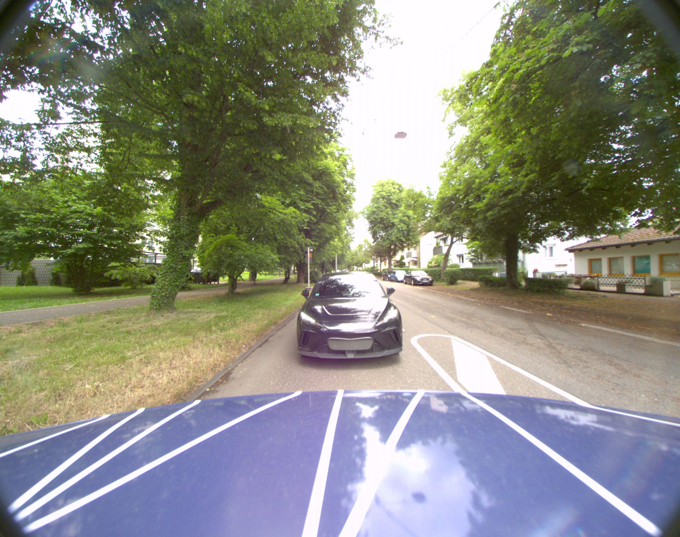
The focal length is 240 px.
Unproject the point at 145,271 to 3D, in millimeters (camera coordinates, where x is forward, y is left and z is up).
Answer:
(16549, 13575, -35)

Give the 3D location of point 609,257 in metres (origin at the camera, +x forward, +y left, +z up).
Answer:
(15.18, -17.03, 0.84)

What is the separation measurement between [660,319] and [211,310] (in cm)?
1430

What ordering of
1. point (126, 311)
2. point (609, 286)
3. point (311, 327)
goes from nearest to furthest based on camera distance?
point (311, 327) → point (126, 311) → point (609, 286)

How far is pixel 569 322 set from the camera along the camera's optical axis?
701cm

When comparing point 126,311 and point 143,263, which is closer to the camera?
point 126,311

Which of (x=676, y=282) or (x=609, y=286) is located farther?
(x=609, y=286)

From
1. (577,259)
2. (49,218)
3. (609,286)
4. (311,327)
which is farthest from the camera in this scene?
(577,259)

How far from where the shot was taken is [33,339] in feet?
17.2

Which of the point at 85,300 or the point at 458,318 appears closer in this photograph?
the point at 458,318

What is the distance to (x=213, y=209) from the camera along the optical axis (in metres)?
6.71

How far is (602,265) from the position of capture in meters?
15.5

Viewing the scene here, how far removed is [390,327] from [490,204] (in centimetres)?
953

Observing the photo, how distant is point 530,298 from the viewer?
38.1 ft

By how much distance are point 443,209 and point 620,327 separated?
30.7ft

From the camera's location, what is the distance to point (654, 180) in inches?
323

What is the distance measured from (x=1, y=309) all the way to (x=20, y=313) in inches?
86.3

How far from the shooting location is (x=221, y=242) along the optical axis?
984 centimetres

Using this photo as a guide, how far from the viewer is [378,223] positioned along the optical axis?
37710 millimetres

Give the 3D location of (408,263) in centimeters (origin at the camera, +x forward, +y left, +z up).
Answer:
(5417, -1520, 184)

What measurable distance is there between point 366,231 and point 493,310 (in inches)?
1293

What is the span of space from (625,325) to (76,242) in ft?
71.0

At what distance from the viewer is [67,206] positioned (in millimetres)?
10852
